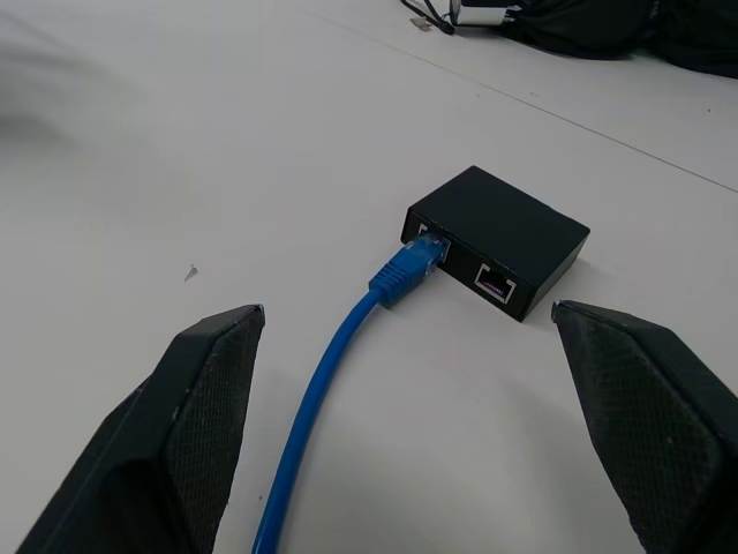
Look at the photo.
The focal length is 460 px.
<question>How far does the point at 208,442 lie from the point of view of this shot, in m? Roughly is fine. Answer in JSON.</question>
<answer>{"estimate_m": 0.07}</answer>
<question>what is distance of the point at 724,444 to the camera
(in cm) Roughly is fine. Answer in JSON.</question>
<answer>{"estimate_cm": 6}</answer>
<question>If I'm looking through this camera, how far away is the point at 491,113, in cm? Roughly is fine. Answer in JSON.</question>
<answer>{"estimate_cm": 28}</answer>
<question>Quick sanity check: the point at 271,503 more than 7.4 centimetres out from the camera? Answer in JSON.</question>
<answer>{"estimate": true}</answer>
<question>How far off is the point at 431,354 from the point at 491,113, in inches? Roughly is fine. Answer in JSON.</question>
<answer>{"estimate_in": 8}</answer>
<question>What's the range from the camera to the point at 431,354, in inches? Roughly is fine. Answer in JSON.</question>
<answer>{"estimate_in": 6}</answer>
